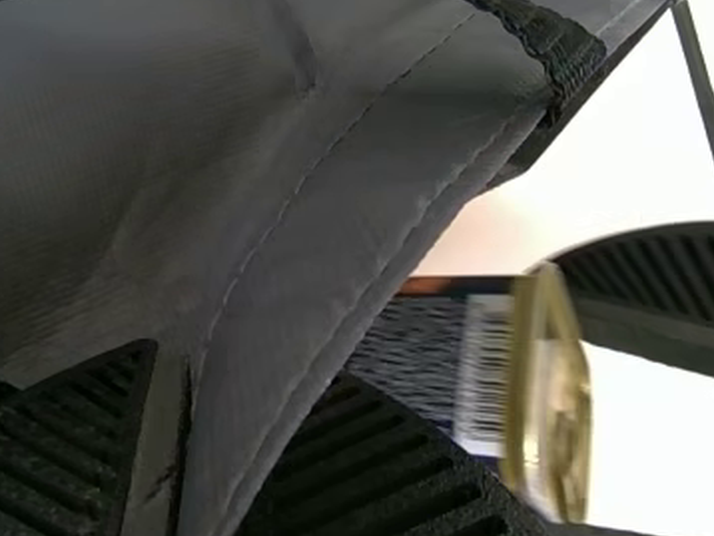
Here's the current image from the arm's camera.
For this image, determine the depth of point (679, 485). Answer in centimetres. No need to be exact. Roughly 44 cm
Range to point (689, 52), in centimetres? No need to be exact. Roughly 53 cm
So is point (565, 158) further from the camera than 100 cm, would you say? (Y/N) N
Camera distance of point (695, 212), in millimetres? Roughly 494 mm
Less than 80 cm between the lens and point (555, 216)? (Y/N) Y
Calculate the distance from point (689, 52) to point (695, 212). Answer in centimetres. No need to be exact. Roughly 11 cm
